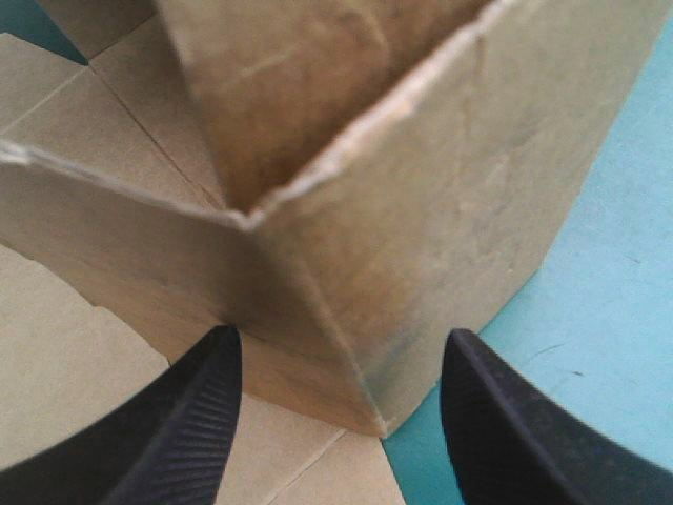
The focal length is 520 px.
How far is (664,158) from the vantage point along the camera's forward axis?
236 millimetres

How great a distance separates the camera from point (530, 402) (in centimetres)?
8.7

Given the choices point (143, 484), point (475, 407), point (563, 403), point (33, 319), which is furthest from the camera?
point (33, 319)

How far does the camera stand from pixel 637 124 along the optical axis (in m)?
0.244

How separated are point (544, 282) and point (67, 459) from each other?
0.201 metres

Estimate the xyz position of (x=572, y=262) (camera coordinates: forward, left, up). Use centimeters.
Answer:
(22.7, -10.3, -1.5)

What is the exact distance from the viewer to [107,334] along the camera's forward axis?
26.4 cm

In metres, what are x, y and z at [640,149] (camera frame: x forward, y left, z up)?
(0.239, -0.139, 0.036)

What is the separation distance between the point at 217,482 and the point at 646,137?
234mm

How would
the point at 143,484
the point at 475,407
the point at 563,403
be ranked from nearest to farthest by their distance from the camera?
the point at 143,484 < the point at 475,407 < the point at 563,403

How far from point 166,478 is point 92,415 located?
8.17 inches

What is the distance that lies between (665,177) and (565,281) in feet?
0.218

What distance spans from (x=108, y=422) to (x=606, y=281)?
0.675 ft

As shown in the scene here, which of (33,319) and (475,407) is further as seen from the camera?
(33,319)

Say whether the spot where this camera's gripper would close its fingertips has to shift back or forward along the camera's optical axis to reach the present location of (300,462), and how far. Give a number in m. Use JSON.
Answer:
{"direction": "forward", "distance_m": 0.098}

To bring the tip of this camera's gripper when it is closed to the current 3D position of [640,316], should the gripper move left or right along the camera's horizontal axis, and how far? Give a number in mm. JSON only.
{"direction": "right", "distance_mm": 123}

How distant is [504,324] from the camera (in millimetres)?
222

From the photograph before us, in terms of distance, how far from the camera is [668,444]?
195mm

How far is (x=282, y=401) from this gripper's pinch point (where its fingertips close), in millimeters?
99

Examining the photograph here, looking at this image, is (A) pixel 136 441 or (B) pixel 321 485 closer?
(A) pixel 136 441

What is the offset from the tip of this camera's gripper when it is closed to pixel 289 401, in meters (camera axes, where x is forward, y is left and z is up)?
(0.080, 0.019, -0.035)

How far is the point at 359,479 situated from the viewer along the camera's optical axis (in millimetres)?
213

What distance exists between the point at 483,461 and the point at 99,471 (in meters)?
0.063

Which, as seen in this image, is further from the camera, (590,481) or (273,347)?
(273,347)

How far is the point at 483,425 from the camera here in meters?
0.093

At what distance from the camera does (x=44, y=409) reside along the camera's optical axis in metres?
0.257

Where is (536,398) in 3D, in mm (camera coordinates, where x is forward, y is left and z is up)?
(89, -34, -29)
